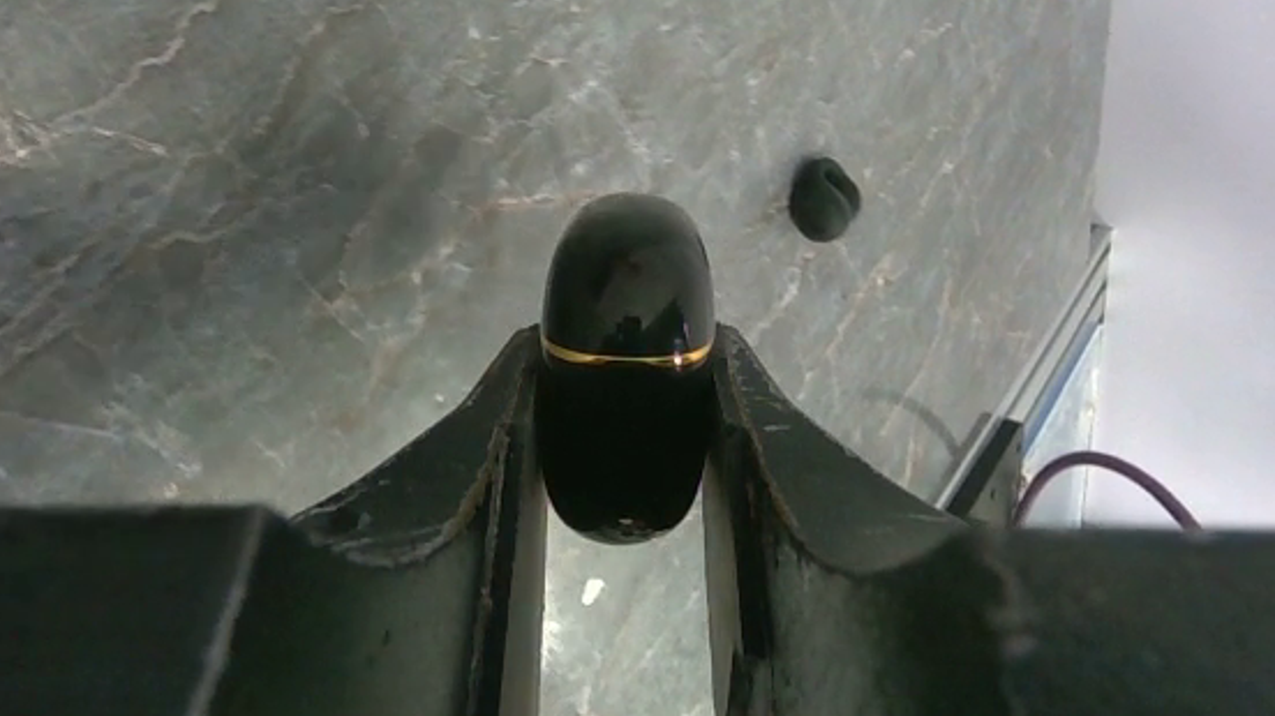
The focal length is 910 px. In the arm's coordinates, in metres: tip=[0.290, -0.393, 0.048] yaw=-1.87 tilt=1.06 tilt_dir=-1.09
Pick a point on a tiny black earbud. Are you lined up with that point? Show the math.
Tiny black earbud: pixel (825, 197)
Spot straight below the gripper: (483, 310)
Error right in the picture ≈ 0.118 m
Error up in the picture ≈ 0.006 m
Picture right, in the arm's axes = (cos(yaw), sin(yaw)) = (cos(-1.87), sin(-1.87)) = (-0.295, -0.956)
Picture up, in the arm's axes = (-sin(yaw), cos(yaw)) = (0.956, -0.295)
Move = error right × picture right + error up × picture up = 0.118 × (-0.295, -0.956) + 0.006 × (0.956, -0.295) = (-0.029, -0.115) m
Goal = tip + move = (0.290, -0.393) + (-0.029, -0.115) = (0.261, -0.508) m
Distance to move = √((-0.029)² + (-0.115)²) = 0.119 m
Lined up (within 0.02 m)? 0.119 ≥ 0.02, so no
